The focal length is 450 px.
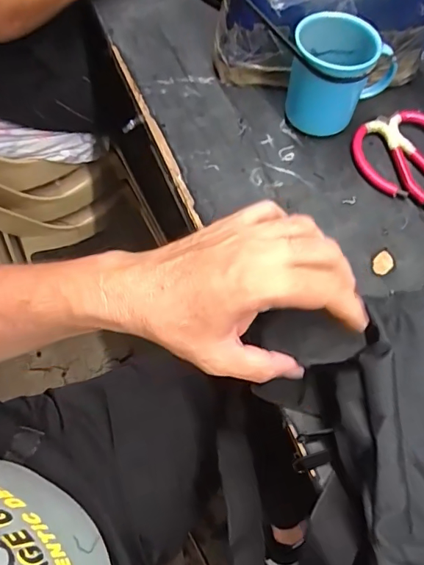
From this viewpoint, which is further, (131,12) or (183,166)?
(131,12)

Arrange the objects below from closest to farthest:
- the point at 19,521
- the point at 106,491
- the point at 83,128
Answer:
the point at 19,521 < the point at 106,491 < the point at 83,128

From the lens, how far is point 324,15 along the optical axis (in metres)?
0.43

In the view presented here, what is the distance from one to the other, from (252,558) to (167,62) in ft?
1.64

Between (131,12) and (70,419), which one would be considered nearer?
(70,419)

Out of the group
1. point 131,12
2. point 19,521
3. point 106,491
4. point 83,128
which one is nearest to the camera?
point 19,521

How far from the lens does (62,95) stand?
64.5 centimetres

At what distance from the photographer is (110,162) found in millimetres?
834

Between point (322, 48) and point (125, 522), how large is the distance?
0.51 metres

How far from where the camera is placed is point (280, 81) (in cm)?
48.6

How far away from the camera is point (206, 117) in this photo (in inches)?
19.03

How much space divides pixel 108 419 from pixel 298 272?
30.0 cm

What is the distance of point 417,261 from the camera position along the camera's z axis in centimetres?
41.0

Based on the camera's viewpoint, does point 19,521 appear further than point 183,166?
No

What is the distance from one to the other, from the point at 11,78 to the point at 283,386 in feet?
1.74

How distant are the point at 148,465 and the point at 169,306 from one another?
0.899ft

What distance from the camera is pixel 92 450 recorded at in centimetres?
45.5

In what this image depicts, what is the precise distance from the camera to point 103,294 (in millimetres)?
292

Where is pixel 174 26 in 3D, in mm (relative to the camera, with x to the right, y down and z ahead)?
(-41, -285, 535)

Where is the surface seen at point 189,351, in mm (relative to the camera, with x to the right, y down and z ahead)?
(-14, 46, 292)

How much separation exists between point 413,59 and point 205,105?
217mm

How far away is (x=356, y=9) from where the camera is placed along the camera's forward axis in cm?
42.8

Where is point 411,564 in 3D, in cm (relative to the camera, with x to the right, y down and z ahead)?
(12.6, 17.8, 26.7)
